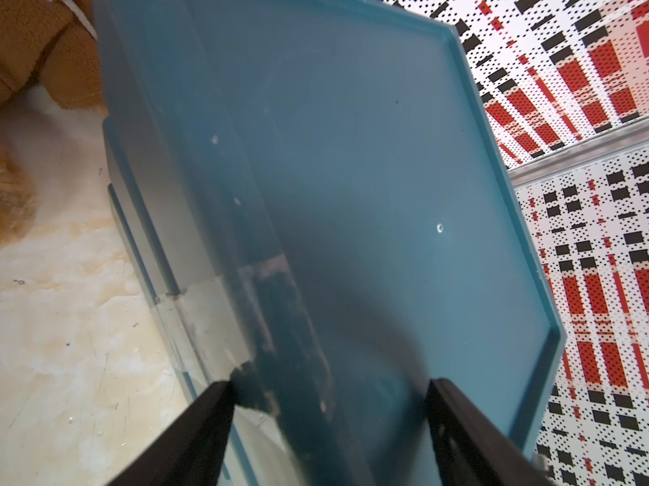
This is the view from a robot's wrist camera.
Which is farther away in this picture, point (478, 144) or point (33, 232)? The more distant is point (33, 232).
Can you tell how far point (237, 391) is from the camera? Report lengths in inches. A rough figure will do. Roughly 3 inches from the viewpoint.
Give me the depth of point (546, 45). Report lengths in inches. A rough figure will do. I'd estimate 14 inches.
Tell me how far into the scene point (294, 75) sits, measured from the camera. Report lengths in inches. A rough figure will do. Point (294, 75) sits about 3 inches away.
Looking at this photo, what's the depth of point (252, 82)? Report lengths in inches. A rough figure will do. Looks like 3 inches.
